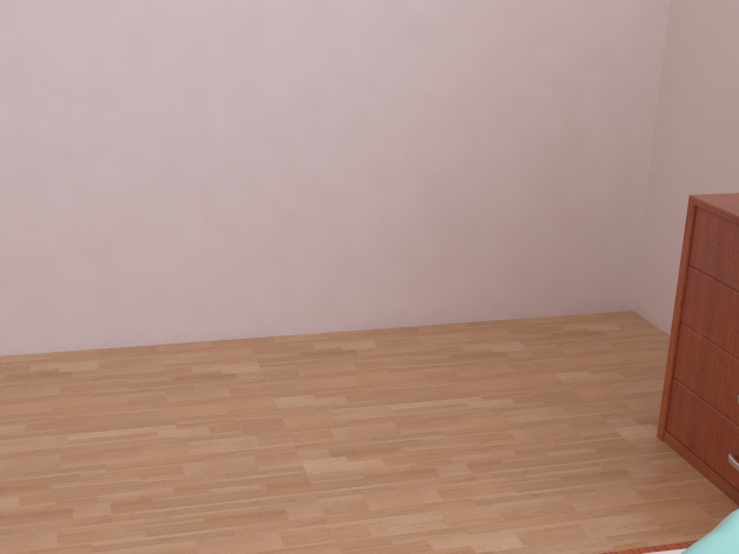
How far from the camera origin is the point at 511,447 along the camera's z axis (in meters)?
2.52

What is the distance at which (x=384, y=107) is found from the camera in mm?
3085

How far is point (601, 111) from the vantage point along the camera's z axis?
3.27 meters

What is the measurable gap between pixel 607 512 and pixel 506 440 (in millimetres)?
384

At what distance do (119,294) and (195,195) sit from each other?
365 mm

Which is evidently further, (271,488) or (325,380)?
(325,380)

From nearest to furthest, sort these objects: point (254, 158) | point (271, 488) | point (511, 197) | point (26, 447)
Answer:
point (271, 488)
point (26, 447)
point (254, 158)
point (511, 197)

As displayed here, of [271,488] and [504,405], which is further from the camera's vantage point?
[504,405]

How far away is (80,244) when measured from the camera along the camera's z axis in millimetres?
2975

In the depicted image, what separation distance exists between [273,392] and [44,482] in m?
0.70

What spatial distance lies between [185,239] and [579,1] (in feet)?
4.47

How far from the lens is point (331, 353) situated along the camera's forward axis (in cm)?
309

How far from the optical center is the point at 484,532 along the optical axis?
215 cm

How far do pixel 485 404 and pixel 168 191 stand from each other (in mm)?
1078

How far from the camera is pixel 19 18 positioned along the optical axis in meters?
2.76

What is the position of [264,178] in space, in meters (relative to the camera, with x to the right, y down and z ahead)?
(-0.30, -0.29, 3.05)

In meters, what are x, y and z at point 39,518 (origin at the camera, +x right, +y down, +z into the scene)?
(-0.69, 0.50, 2.17)

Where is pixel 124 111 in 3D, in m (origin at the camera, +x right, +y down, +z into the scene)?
(-0.67, -0.45, 2.90)

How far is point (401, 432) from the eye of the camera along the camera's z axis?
8.51 ft

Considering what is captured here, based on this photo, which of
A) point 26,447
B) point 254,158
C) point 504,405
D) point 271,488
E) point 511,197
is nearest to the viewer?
point 271,488

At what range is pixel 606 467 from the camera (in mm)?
2437

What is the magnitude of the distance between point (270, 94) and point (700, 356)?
139 centimetres
